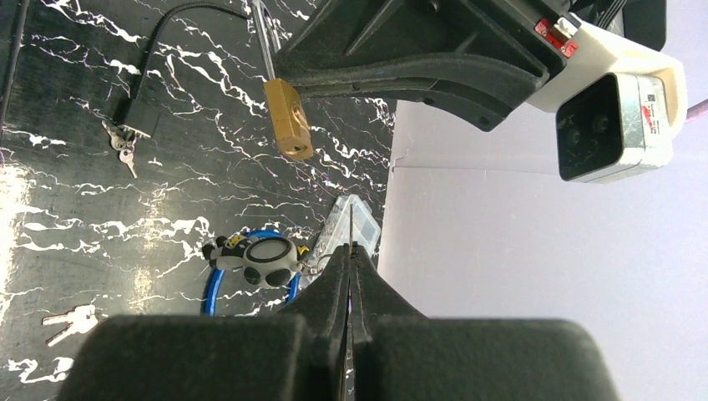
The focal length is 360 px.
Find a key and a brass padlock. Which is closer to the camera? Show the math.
Key: pixel (126, 154), depth ≈ 38.8 cm
Brass padlock: pixel (290, 127), depth ≈ 14.5 cm
Comparison: 14.5 < 38.8
Answer: brass padlock
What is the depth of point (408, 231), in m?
0.879
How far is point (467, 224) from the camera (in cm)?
80.6
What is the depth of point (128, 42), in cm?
38.1
